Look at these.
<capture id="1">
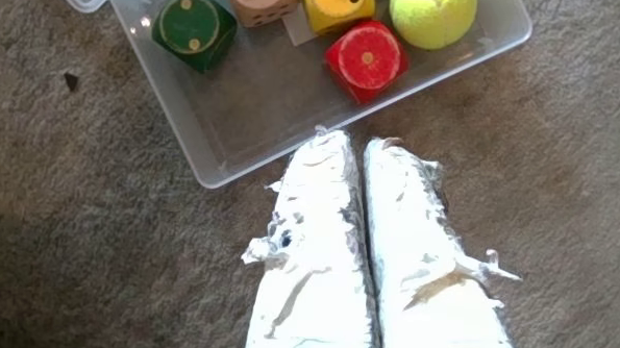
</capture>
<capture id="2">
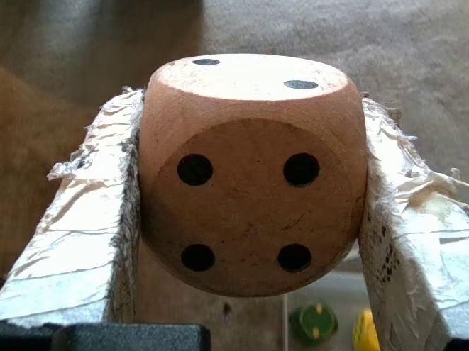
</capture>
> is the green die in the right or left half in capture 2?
right
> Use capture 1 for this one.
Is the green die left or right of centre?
left
